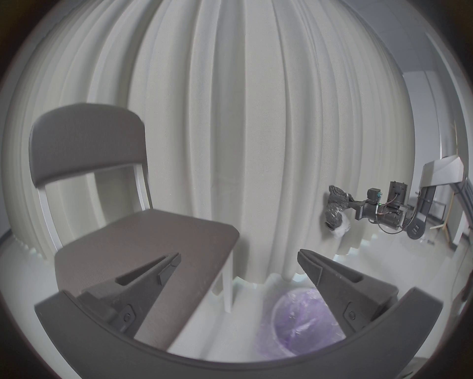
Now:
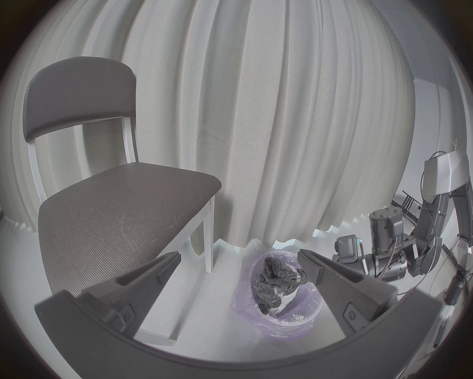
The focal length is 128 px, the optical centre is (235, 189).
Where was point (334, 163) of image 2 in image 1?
[347, 188]
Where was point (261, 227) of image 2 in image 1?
[280, 262]
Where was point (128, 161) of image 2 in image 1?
[143, 208]
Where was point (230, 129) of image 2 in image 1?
[241, 171]
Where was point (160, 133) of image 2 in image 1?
[173, 180]
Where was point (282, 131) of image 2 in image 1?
[292, 166]
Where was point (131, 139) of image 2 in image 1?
[144, 186]
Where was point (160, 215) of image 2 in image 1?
[185, 283]
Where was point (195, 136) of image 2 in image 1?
[209, 185]
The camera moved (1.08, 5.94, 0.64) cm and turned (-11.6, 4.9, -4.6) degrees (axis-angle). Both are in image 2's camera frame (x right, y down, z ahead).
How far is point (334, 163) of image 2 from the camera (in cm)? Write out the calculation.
In image 1: (347, 188)
Lens distortion: too large to triangulate
Depth ≈ 50.0 cm
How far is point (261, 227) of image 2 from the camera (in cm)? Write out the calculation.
In image 1: (280, 262)
Lens distortion: too large to triangulate
Depth ≈ 65.9 cm
